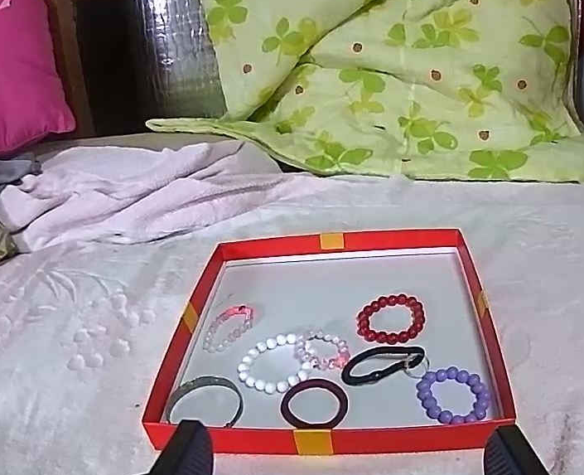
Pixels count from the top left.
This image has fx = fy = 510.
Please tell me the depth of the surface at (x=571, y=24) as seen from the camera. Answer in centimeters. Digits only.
83.7
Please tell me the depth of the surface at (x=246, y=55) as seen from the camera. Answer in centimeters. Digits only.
98.3
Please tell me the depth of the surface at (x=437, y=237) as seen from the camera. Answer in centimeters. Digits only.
52.6
